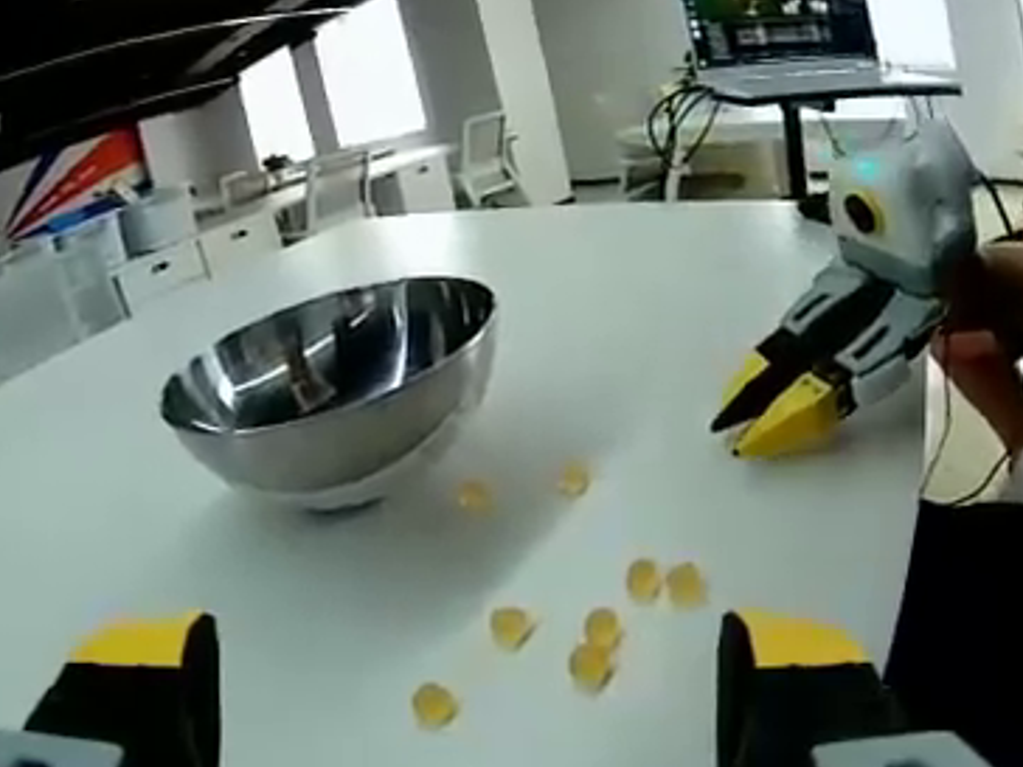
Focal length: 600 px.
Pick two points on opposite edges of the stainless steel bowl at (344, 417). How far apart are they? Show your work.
True size ≈ 15.3 cm
Edge pixels: (195, 455), (493, 343)
Apparent size = √((493 − 195)² + (455 − 343)²) = 318 px
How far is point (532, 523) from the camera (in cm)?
28.1
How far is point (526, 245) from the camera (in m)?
0.786
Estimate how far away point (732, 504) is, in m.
0.256
